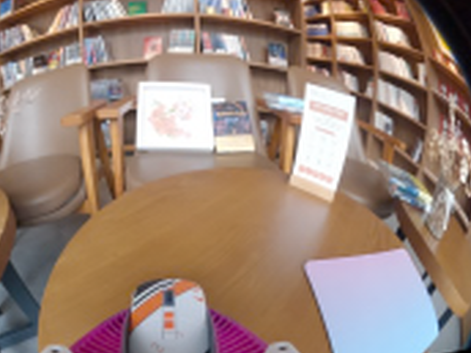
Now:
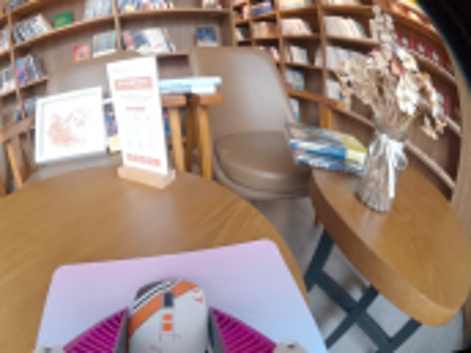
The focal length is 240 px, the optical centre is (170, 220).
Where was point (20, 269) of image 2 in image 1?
[260, 263]
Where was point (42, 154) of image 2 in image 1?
[143, 140]
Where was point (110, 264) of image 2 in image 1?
[340, 259]
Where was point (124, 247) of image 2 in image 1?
[339, 247]
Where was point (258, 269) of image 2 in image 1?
[406, 266]
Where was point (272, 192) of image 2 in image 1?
hidden
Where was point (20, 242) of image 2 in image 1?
[235, 234]
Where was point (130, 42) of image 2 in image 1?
[207, 44]
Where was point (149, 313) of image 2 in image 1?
moved
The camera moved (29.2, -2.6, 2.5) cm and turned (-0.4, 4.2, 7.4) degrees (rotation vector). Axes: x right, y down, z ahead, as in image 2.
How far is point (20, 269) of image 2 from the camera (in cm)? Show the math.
In image 1: (260, 263)
Lens distortion: too large to triangulate
Depth ≈ 26.4 cm
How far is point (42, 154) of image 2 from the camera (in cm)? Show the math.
In image 1: (143, 140)
Lens distortion: too large to triangulate
Depth ≈ 80.6 cm
